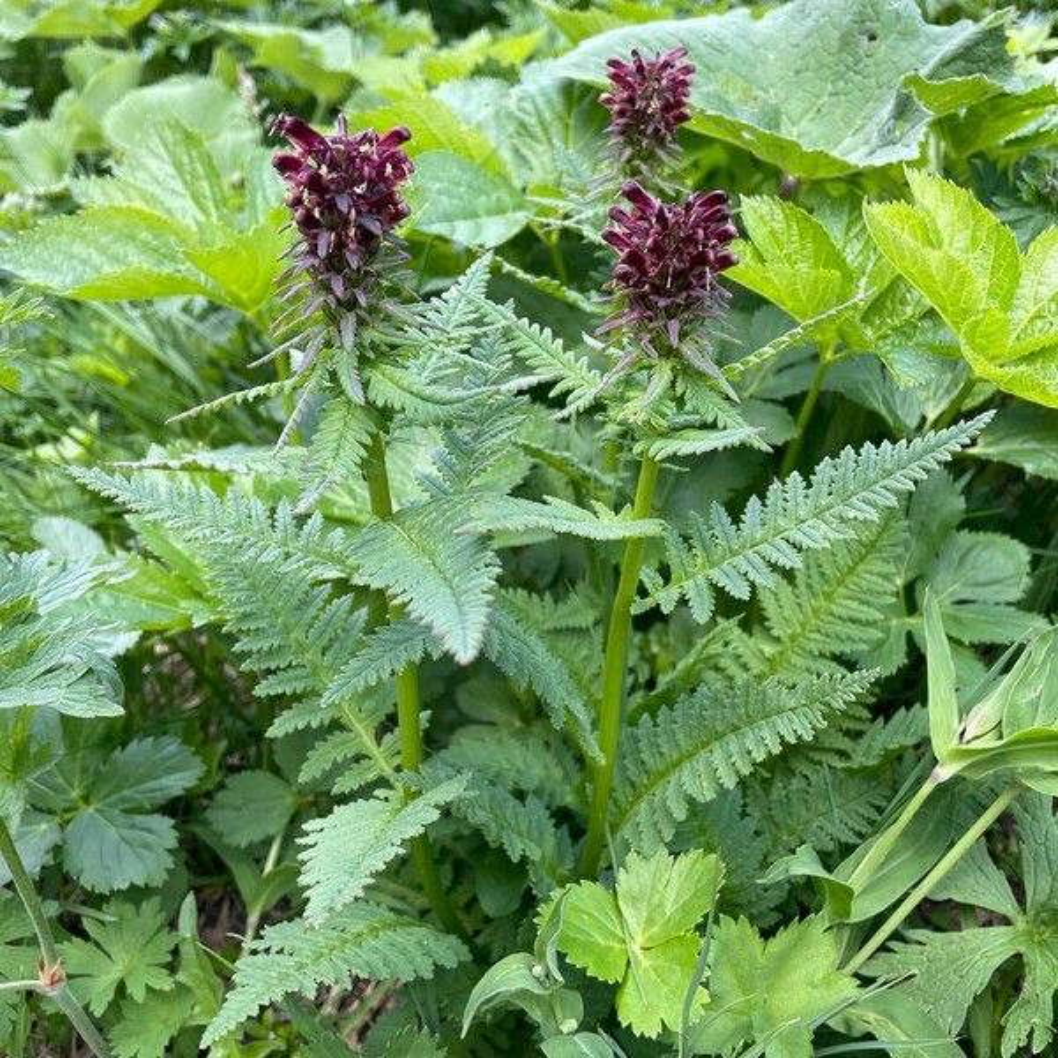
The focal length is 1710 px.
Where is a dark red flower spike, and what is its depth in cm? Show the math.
Pixel: (341, 205)
Opposite edges: (341, 119), (344, 330)
Span in pixels = √((344 − 341)² + (330 − 119)²) = 211 px
True span ≈ 5.8 cm
Distance from the camera = focal length × true span ÷ span in pixels = 1710 × 5.8 ÷ 211 = 47.0 cm
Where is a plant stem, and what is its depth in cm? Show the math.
Pixel: (409, 704)
Opposite edges: (374, 436), (448, 930)
Span in pixels = √((448 − 374)² + (930 − 436)²) = 500 px
True span ≈ 15.5 cm
Distance from the camera = focal length × true span ÷ span in pixels = 1710 × 15.5 ÷ 500 = 53.0 cm
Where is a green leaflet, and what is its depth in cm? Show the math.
Pixel: (334, 960)
Opposite edges: (210, 1023), (461, 942)
Span in pixels = √((461 − 210)² + (1023 − 942)²) = 264 px
True span ≈ 7.7 cm
Distance from the camera = focal length × true span ÷ span in pixels = 1710 × 7.7 ÷ 264 = 49.9 cm
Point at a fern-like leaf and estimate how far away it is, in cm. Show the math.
Pixel: (801, 519)
Opposite edges: (649, 600), (988, 417)
Span in pixels = √((988 − 649)² + (600 − 417)²) = 385 px
True span ≈ 11.2 cm
Distance from the camera = focal length × true span ÷ span in pixels = 1710 × 11.2 ÷ 385 = 49.7 cm
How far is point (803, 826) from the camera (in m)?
0.569
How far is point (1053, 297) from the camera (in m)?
0.589
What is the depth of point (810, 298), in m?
0.599
